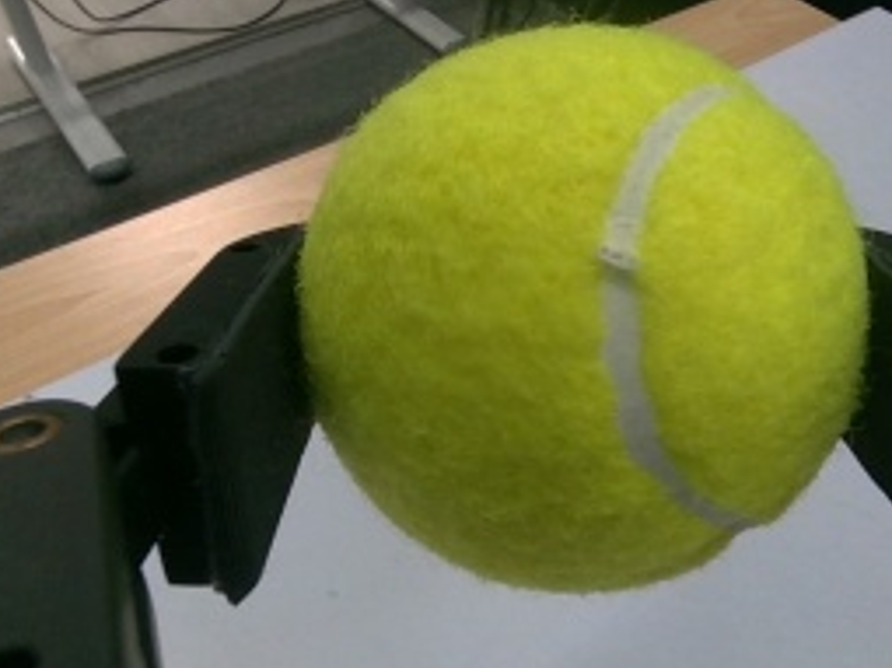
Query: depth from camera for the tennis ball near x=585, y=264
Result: Its depth is about 0.074 metres.
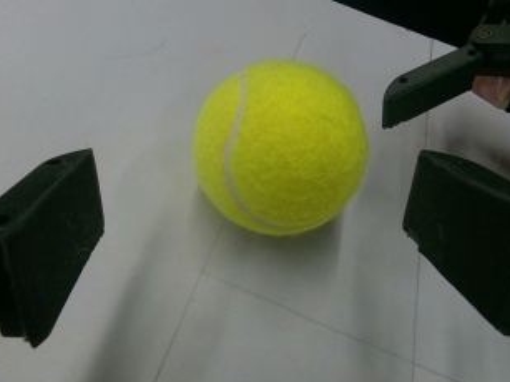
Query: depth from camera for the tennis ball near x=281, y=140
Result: Its depth is about 0.112 metres.
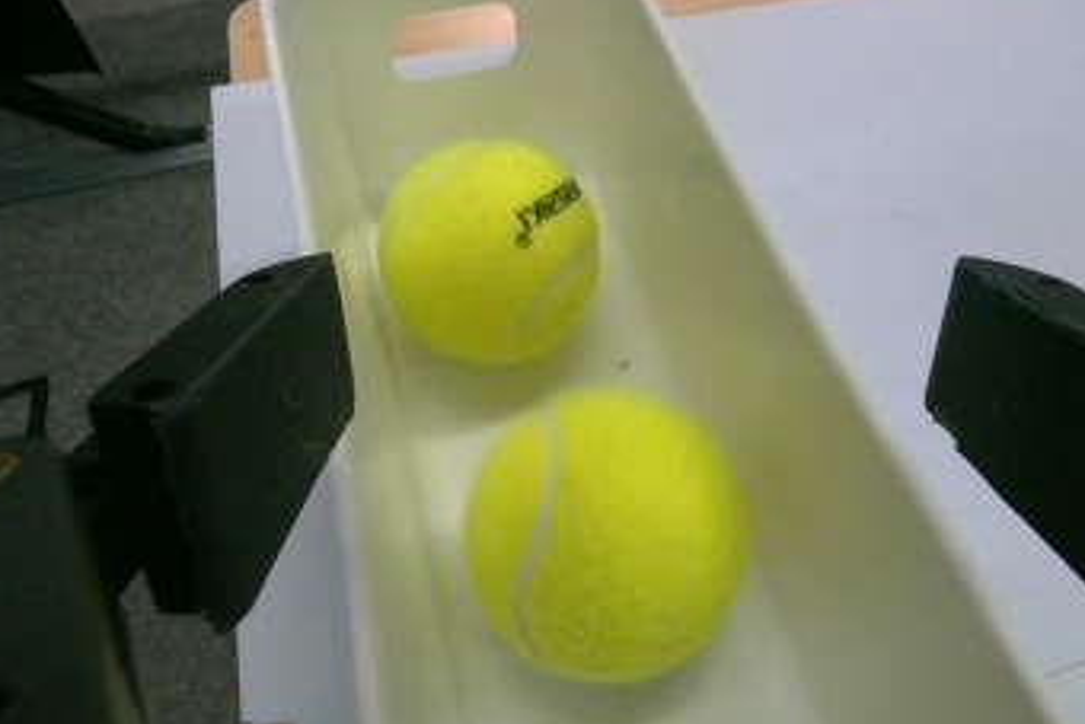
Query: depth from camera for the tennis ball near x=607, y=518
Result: Its depth is about 0.150 metres.
